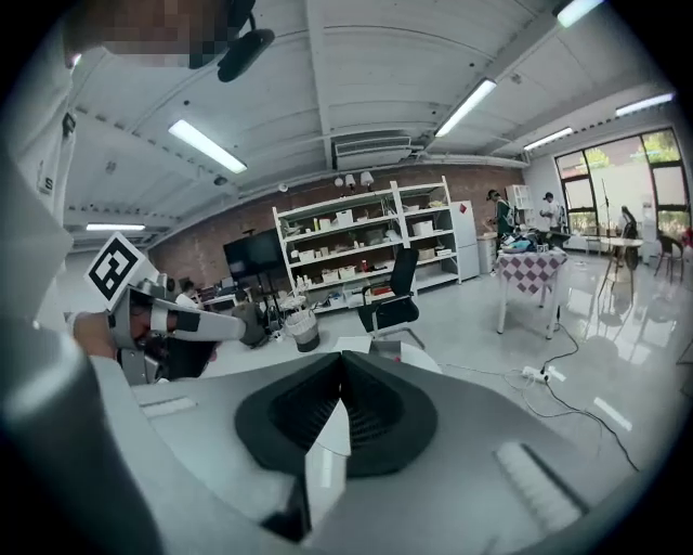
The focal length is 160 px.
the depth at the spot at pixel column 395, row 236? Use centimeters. 268.0 cm
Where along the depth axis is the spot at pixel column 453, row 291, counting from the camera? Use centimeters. 248.5 cm
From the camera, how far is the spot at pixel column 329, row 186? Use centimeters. 300.1 cm
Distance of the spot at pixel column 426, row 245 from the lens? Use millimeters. 3099 mm
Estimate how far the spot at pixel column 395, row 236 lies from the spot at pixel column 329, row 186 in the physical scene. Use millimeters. 1612 mm
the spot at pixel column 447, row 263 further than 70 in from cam yep
